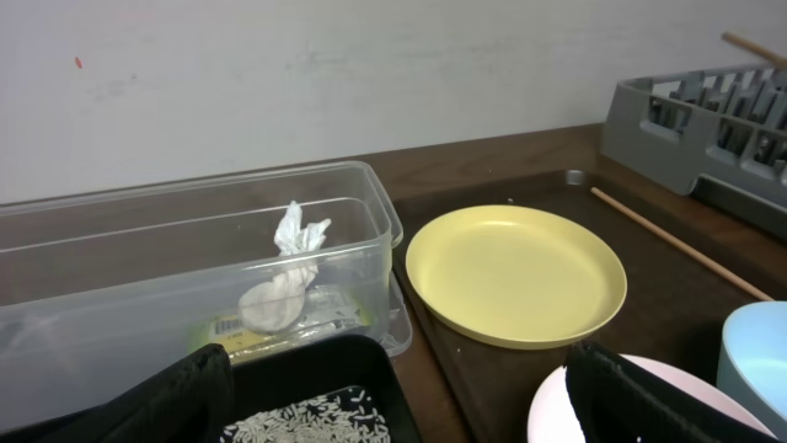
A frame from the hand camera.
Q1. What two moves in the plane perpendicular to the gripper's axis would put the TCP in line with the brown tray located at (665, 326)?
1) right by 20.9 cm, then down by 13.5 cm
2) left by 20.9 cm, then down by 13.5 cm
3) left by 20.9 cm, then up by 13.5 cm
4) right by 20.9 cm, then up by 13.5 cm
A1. 1

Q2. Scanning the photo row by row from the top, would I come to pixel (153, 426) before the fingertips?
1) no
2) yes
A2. 1

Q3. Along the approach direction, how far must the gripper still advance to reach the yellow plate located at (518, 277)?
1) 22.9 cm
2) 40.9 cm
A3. 1

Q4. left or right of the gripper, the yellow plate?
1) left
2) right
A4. 2

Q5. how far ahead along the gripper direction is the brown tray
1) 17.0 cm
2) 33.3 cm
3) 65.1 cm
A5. 1

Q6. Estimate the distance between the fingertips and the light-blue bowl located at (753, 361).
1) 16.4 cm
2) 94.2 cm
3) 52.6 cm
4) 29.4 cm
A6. 4

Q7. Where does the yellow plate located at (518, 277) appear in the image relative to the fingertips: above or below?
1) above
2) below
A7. 1

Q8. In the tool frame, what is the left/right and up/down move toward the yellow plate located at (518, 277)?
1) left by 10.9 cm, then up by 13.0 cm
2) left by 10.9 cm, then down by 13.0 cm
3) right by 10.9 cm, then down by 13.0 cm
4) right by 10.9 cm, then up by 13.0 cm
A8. 3

